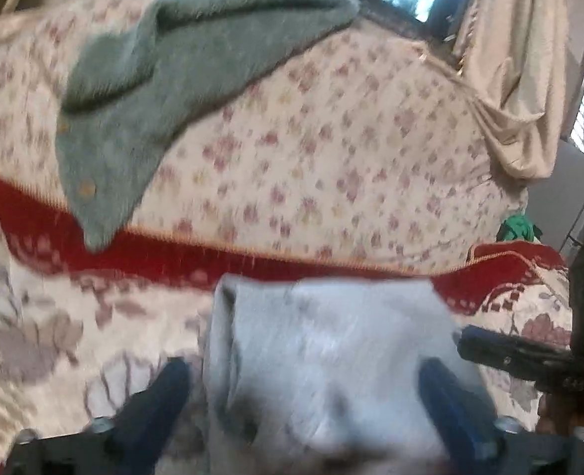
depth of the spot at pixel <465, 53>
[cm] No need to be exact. Roughly 85 cm
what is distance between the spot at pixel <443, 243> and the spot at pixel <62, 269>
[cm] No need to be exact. Roughly 78 cm
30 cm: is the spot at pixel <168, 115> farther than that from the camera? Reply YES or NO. YES
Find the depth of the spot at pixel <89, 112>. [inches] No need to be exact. Roughly 16 in
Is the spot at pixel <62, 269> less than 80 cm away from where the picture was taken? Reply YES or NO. YES
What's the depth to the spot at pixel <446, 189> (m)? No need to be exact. Roughly 0.73 m
